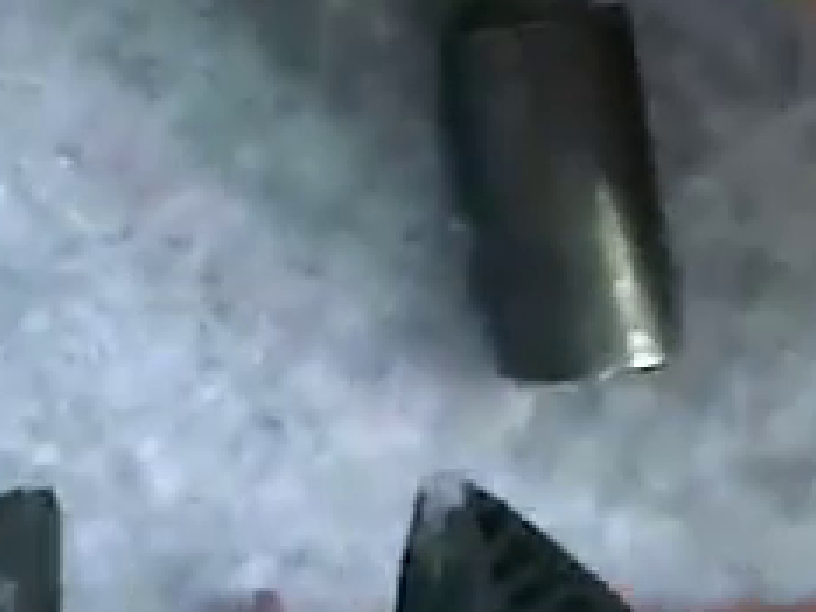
Question: Across, is the dark sleeve bigger than 4.4 cm?
Answer: No.

Question: wondering how long the dark sleeve is
(in centimeters)
Answer: Approximately 3.5 cm.

